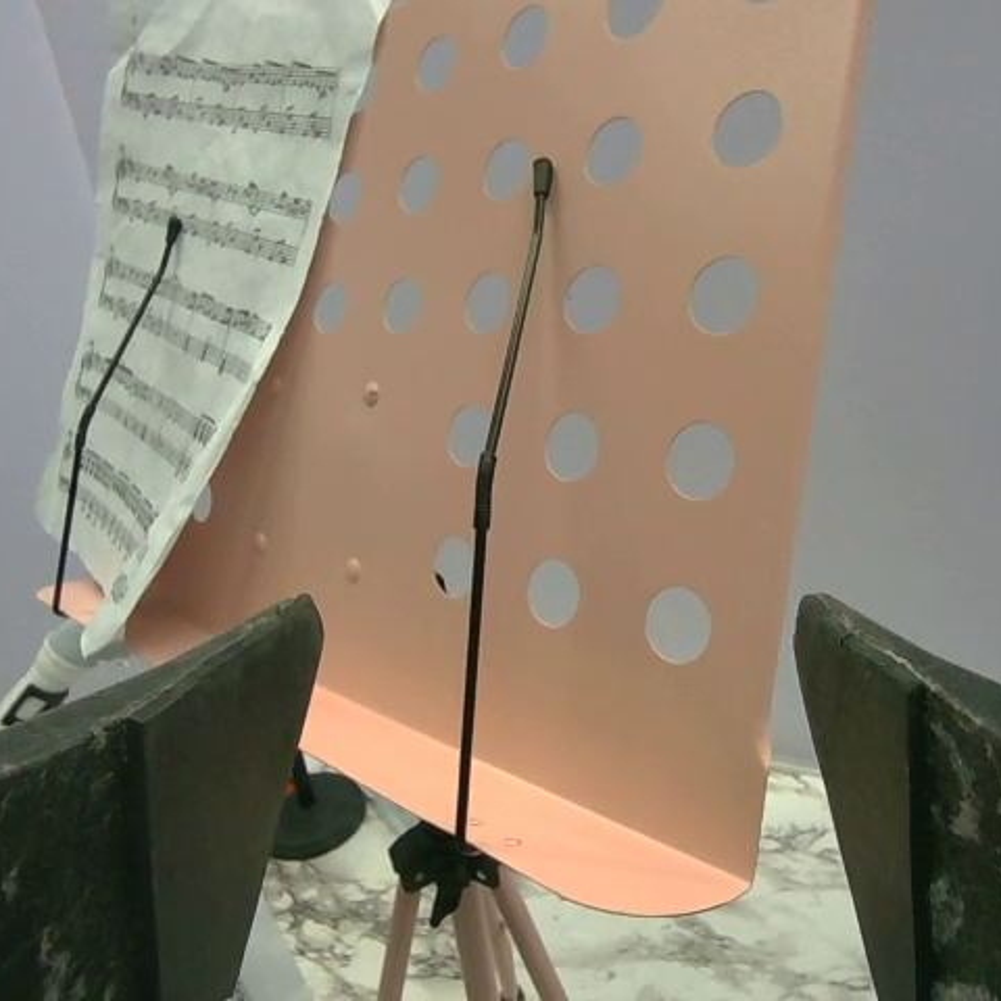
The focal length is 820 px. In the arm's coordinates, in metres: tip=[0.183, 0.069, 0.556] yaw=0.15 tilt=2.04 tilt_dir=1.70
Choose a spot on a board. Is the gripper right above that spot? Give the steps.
Board: pixel (599, 418)
Where the gripper would land: (578, 920)
Offset right in the picture ≈ 0.010 m
Offset up in the picture ≈ 0.091 m
Picture right, in the arm's axes = (cos(yaw), sin(yaw)) = (cos(0.15), sin(0.15)) = (0.989, 0.149)
Picture up, in the arm's axes = (-sin(yaw), cos(yaw)) = (-0.149, 0.989)
Move = offset right × picture right + offset up × picture up = 0.010 × (0.989, 0.149) + 0.091 × (-0.149, 0.989) = (-0.004, 0.091) m
Goal = tip + move = (0.183, 0.069) + (-0.004, 0.091) = (0.179, 0.160) m
Length of the move = √((-0.004)² + 0.091²) = 0.091 m
Lined up (within 0.02 m)? 0.091 ≥ 0.02, so no
